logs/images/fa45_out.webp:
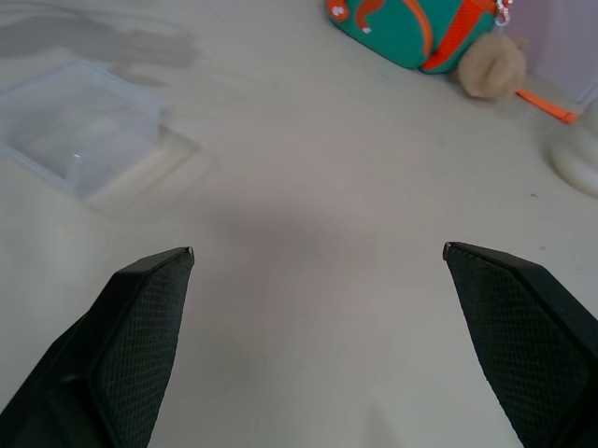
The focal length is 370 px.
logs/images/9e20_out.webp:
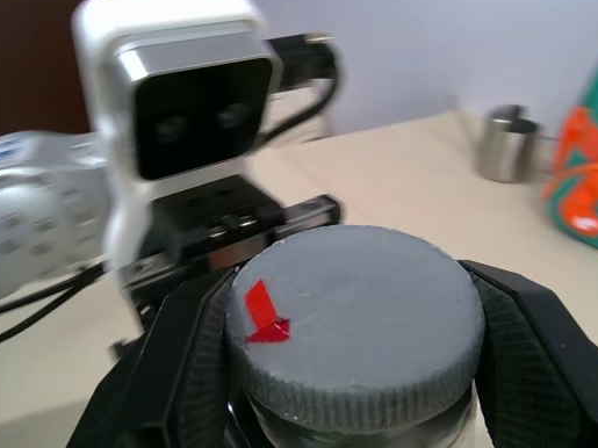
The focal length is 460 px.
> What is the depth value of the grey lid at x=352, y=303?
The grey lid at x=352, y=303 sits 8.3 centimeters from the camera.
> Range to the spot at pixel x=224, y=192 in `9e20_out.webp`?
The spot at pixel x=224, y=192 in `9e20_out.webp` lies at roughly 15.3 centimeters from the camera.
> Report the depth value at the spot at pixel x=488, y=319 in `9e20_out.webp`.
The spot at pixel x=488, y=319 in `9e20_out.webp` appears at a camera distance of 8.3 centimeters.
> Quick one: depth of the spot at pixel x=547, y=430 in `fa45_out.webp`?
Measured from the camera, the spot at pixel x=547, y=430 in `fa45_out.webp` is 6.3 centimeters away.
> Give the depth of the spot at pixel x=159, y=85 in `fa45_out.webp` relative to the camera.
Along the camera's viewing axis, the spot at pixel x=159, y=85 in `fa45_out.webp` is 39.1 centimeters out.
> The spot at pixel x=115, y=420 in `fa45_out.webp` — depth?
In camera coordinates, the spot at pixel x=115, y=420 in `fa45_out.webp` has a depth of 6.0 centimeters.
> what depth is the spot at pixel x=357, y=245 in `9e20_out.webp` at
The distance from the camera to the spot at pixel x=357, y=245 in `9e20_out.webp` is 9.7 centimeters.
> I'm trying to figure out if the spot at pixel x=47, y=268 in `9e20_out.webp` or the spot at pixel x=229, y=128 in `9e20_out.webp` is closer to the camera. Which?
Comparing the spot at pixel x=47, y=268 in `9e20_out.webp` with the spot at pixel x=229, y=128 in `9e20_out.webp`, the nearer to the camera is the spot at pixel x=229, y=128 in `9e20_out.webp`.
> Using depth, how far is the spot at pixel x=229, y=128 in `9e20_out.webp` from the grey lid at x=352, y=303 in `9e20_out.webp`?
In the real scene, the spot at pixel x=229, y=128 in `9e20_out.webp` and the grey lid at x=352, y=303 in `9e20_out.webp` are separated by 7.7 centimeters, point to point.
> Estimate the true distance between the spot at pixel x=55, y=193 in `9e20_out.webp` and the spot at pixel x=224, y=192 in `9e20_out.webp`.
Taking depth into account, the spot at pixel x=55, y=193 in `9e20_out.webp` and the spot at pixel x=224, y=192 in `9e20_out.webp` are 8.1 centimeters apart.
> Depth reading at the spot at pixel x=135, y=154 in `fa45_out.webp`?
The z-distance from the camera to the spot at pixel x=135, y=154 in `fa45_out.webp` is 33.3 centimeters.
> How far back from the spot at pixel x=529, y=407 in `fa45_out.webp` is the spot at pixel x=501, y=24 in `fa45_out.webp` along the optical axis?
The spot at pixel x=501, y=24 in `fa45_out.webp` sits deeper in the scene than the spot at pixel x=529, y=407 in `fa45_out.webp`, by 41.0 centimeters.
